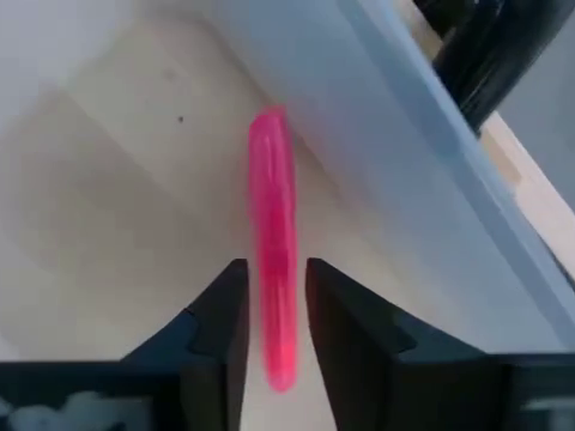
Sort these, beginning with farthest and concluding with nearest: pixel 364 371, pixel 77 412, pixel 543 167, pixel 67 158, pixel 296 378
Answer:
pixel 543 167
pixel 296 378
pixel 67 158
pixel 364 371
pixel 77 412

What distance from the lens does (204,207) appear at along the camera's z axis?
0.119m

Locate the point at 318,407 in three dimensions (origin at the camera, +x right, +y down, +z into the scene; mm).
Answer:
(10, 64, 131)

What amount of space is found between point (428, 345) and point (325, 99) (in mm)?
79

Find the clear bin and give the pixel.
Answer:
(369,108)

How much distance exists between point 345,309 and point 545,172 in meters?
0.118

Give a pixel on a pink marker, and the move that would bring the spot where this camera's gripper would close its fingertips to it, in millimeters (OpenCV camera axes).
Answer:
(273, 240), offset (-4, -10, 12)

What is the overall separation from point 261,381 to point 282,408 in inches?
0.44

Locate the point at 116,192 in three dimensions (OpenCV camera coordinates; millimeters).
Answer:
(-51, -7, 113)

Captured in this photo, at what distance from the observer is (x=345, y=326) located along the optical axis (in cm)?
7.8

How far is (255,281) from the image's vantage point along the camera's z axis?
0.127 metres

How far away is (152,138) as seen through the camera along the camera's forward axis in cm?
11.3

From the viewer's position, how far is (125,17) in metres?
0.106

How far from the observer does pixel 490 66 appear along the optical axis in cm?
9.8

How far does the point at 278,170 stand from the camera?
0.119 m

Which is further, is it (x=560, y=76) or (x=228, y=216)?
(x=560, y=76)

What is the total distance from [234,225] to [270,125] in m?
0.033

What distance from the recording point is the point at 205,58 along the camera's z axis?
0.112 metres

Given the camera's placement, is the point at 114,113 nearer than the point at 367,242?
Yes
